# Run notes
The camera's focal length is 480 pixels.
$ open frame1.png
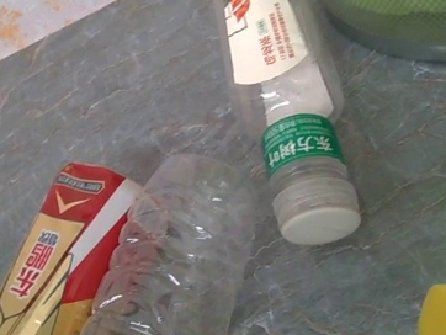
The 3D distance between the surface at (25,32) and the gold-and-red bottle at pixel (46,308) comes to 39.0cm.
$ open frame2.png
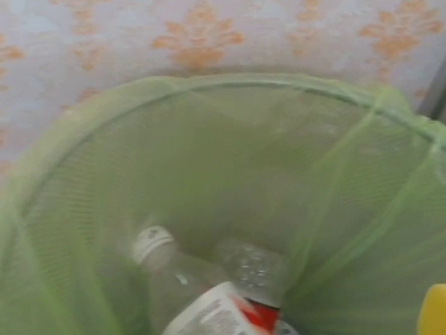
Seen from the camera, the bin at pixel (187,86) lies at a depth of 28.4cm.
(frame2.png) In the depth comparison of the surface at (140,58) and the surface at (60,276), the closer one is the surface at (60,276).
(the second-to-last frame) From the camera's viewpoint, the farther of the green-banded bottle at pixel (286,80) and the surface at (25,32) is the surface at (25,32).
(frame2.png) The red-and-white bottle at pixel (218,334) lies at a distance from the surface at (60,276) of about 9.8cm.
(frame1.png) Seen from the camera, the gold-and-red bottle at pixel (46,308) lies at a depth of 24.4cm.
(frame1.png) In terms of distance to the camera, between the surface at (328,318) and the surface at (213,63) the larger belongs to the surface at (213,63).
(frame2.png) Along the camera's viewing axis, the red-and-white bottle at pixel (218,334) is 28.8cm out.
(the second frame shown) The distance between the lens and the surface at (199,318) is 29.5cm.
